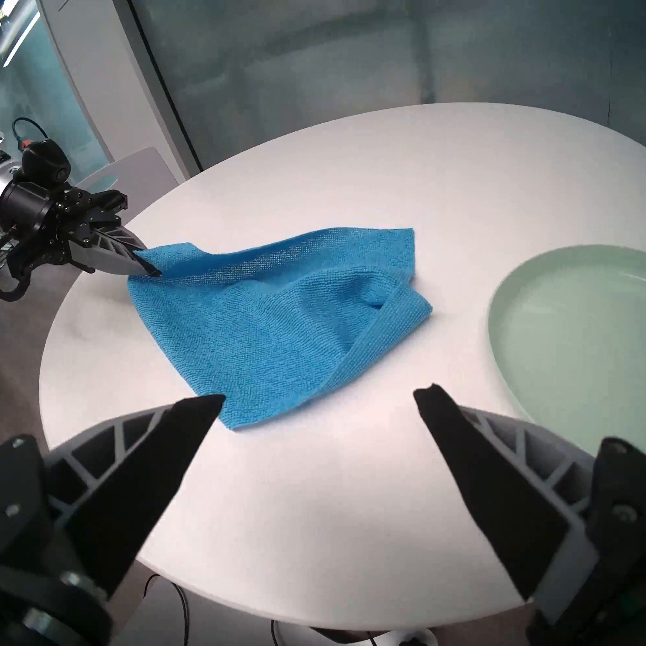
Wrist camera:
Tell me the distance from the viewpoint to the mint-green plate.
17.5 cm

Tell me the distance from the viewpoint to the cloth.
26.0 cm

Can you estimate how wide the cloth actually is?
20.7 cm

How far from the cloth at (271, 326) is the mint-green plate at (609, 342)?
24.1 cm

